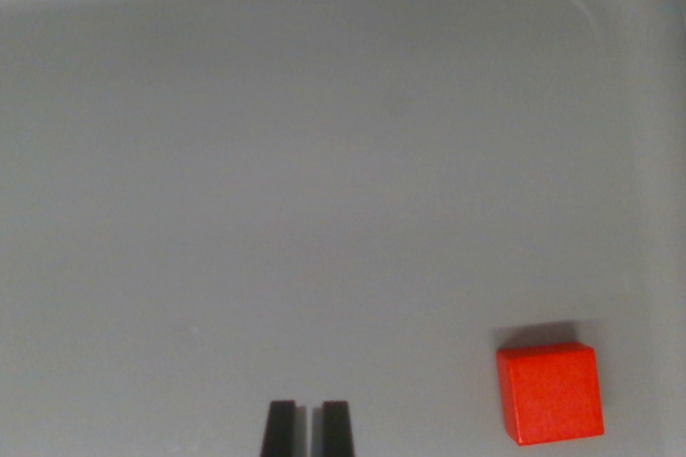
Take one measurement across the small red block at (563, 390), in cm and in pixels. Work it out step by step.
Physical size ~ 4.7 cm
Edge pixels: (503, 398), (598, 387)
Apparent size = sqrt((598 - 503)**2 + (398 - 387)**2) = 96 px
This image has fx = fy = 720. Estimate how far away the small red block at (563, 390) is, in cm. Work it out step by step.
Distance from the camera = focal length * physical size / apparent size = 720 * 4.7 / 96 = 35.2 cm
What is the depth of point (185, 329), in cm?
37.7
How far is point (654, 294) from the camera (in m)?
0.392
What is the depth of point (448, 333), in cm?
38.7
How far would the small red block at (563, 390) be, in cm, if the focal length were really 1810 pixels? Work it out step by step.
Distance from the camera = focal length * physical size / apparent size = 1810 * 4.7 / 96 = 88.6 cm
